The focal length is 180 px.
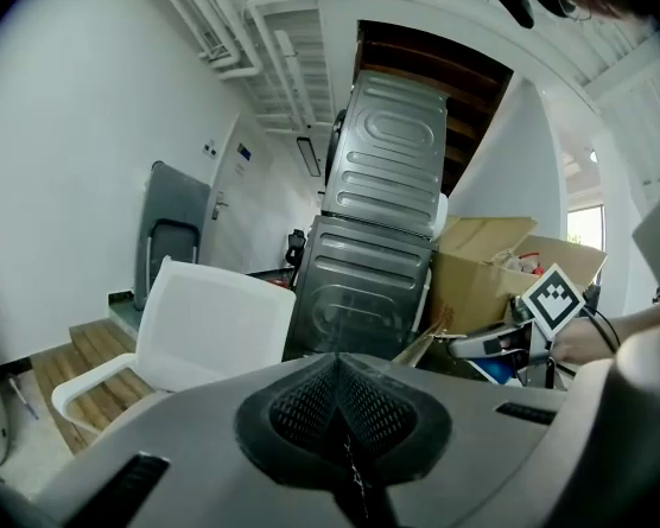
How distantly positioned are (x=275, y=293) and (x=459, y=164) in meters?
2.18

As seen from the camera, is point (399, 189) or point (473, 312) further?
point (399, 189)

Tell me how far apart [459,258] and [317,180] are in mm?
4073

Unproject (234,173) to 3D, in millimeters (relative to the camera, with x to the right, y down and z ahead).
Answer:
(-1234, -1169, 2041)

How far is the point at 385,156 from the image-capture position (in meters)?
0.68

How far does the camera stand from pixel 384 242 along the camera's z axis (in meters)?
0.70

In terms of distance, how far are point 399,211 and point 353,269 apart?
305 millimetres

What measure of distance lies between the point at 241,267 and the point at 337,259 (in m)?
2.42

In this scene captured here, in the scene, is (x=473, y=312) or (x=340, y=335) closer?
(x=473, y=312)

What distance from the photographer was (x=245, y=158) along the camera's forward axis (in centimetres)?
214.2

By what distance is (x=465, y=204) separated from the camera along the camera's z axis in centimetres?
167.6

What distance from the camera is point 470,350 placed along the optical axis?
190 mm

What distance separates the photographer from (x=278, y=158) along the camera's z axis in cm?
293.8

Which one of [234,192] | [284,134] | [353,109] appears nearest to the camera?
[353,109]

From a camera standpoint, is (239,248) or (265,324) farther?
(239,248)

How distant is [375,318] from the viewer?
0.72 meters

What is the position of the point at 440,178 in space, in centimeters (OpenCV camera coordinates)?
(48.3, -37.9, 67.0)

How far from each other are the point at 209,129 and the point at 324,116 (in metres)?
1.44

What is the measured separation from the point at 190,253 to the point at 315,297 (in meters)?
1.48

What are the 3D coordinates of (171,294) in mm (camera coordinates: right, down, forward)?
(-478, 90, 438)

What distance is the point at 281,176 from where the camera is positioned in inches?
127.71

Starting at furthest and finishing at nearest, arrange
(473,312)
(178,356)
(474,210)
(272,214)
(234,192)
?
(272,214) → (234,192) → (474,210) → (473,312) → (178,356)

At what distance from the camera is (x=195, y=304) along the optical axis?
0.45 m
